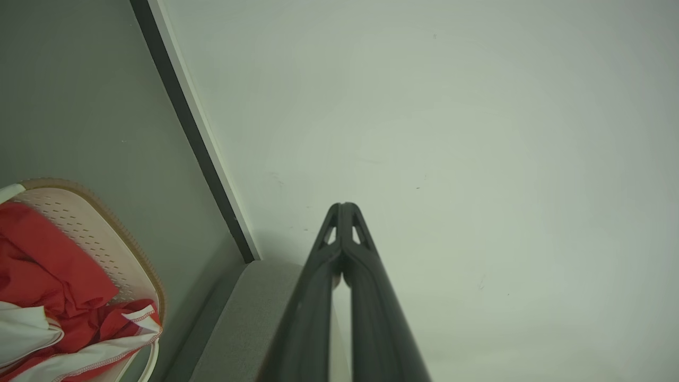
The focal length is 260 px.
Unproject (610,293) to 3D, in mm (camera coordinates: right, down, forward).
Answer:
(838, 280, 751)

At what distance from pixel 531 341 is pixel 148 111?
1419 mm

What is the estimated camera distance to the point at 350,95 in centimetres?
56.1

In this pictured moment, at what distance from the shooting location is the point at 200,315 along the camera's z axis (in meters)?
0.685

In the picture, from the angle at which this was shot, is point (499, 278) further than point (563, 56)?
Yes

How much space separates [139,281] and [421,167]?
2.031 feet

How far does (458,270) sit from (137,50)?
1.039m

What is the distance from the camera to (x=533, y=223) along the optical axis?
0.704 m

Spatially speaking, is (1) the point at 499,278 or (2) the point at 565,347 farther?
(2) the point at 565,347

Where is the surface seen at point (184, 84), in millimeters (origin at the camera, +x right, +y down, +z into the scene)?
(-349, -265, 555)

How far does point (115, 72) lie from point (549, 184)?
1.027 metres

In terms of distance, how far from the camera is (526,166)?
63.1 centimetres

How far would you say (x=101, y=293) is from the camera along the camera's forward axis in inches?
14.37

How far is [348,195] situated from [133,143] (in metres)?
0.505

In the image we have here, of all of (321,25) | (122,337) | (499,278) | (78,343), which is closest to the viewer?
(78,343)

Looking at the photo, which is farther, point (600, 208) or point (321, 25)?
point (600, 208)

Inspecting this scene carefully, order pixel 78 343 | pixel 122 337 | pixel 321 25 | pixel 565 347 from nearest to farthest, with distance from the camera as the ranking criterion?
1. pixel 78 343
2. pixel 122 337
3. pixel 321 25
4. pixel 565 347

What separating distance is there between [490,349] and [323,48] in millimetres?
1161

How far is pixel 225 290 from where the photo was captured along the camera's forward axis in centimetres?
72.4

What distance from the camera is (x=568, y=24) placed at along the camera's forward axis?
18.18 inches

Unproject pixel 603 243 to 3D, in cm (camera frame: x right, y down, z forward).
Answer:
(71.7, 11.0, 66.7)

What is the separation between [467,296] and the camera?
859 millimetres

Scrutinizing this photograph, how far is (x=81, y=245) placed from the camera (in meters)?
0.330
